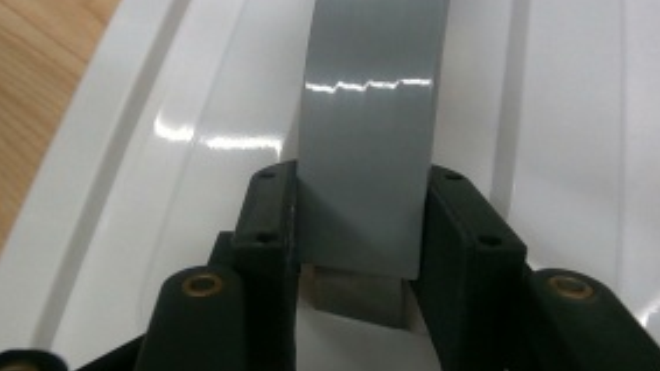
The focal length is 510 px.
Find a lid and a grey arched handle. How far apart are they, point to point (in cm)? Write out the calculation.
Lid: at (626, 138), depth: about 12.5 cm
Grey arched handle: at (371, 80), depth: about 8.2 cm
Gap across the image: about 6.9 cm
Depth gap = 12.5 - 8.2 = 4.3 cm
Distance = sqrt(gap across the image^2 + depth gap^2) = sqrt(6.9^2 + 4.3^2) = 8.1 cm
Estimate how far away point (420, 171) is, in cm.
8.3
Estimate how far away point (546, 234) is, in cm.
11.8
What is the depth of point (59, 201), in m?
0.122
